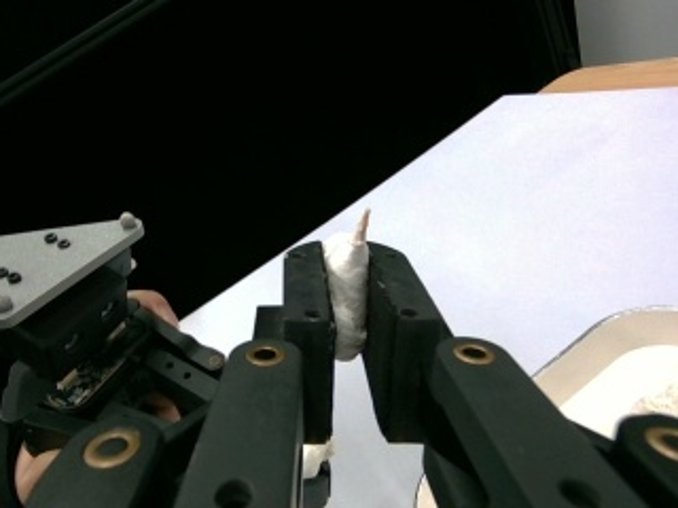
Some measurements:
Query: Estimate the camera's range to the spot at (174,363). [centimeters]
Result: 19.4 centimeters
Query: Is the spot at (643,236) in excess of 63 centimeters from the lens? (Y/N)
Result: N
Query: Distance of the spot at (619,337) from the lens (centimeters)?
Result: 21.7 centimeters
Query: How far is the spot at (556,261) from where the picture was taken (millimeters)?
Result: 295 millimeters
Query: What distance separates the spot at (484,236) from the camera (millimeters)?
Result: 352 millimeters
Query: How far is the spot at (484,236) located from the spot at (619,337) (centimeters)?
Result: 14.6 centimeters
